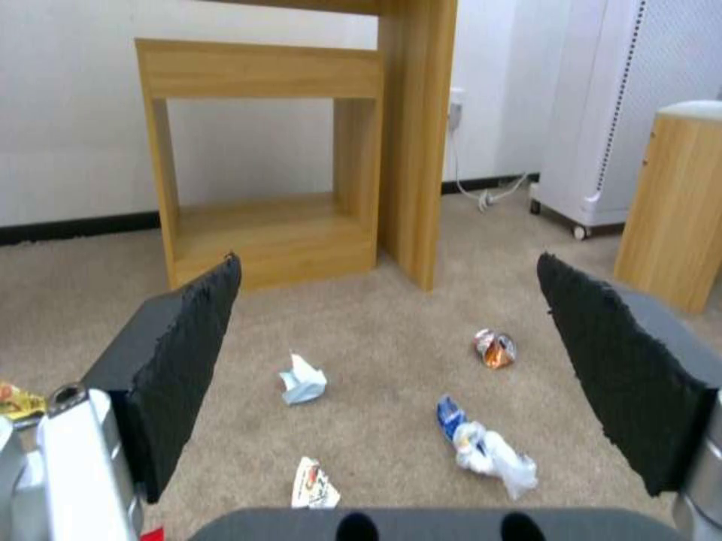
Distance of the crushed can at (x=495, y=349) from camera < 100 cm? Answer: Yep.
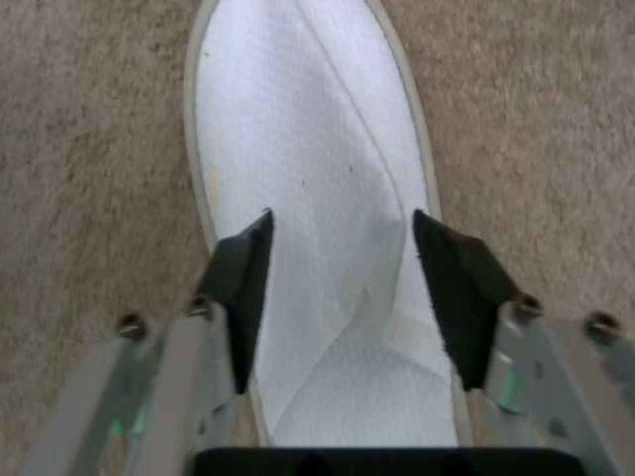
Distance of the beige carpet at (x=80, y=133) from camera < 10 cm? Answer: Nope.
